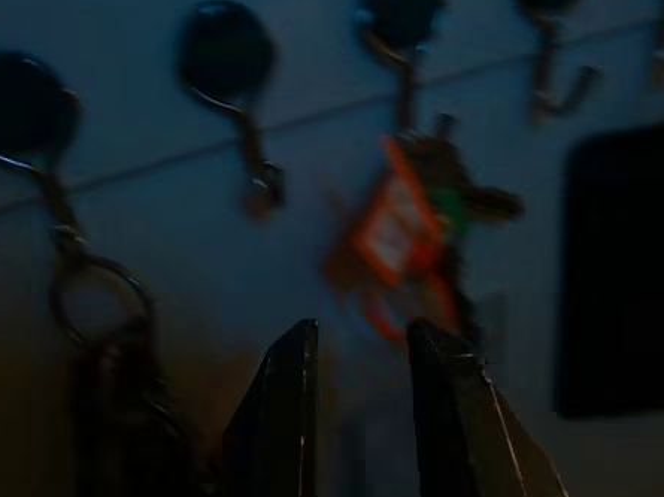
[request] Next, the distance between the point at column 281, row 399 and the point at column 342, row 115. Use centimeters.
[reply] 7.4 centimeters
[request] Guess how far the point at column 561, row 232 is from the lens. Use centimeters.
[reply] 17.1 centimeters
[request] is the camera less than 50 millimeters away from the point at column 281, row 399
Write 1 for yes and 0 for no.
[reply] 0
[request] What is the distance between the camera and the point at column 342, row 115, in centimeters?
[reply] 13.7 centimeters
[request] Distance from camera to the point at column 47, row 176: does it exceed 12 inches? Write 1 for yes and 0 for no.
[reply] 0
